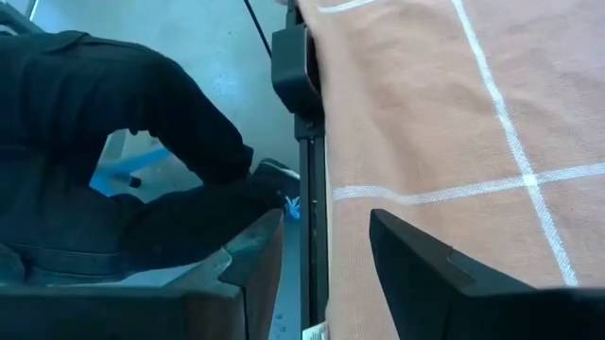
Query: What is the lateral distance, with direction, from the gripper tips to the cloth near (463, 79)? Tell me briefly.
Result: Just about 10.4 cm right.
Query: The cloth near (463, 79): how far in front of the fingers, along the direction the hand points? Tell me briefly.
Result: Close to 13.2 cm.
